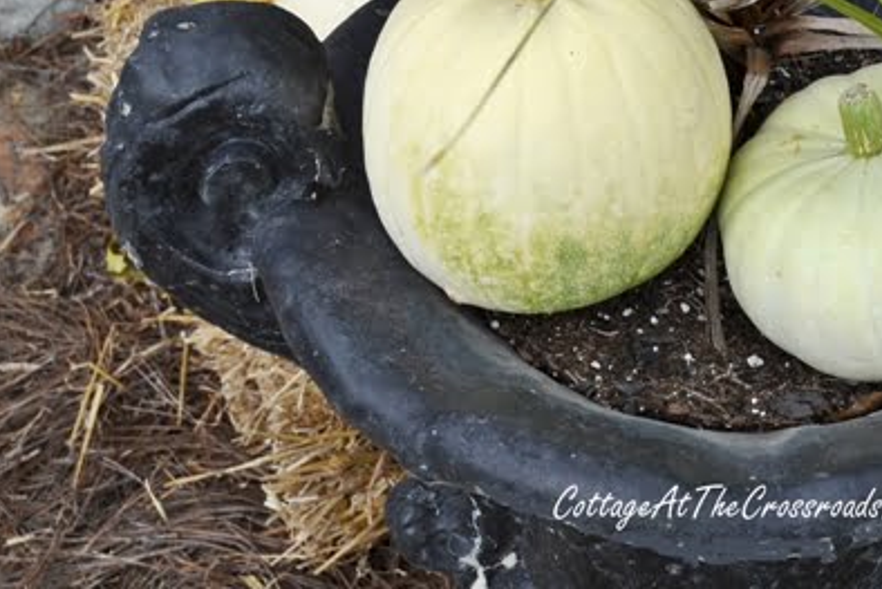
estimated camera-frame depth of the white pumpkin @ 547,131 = 1.20 metres.
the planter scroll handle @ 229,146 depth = 1.28 metres.
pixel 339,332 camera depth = 1.24 metres.
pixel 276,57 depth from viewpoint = 1.28 metres.
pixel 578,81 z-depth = 1.20 metres.
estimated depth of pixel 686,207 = 1.27 metres.
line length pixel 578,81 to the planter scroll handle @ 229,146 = 0.21 metres.
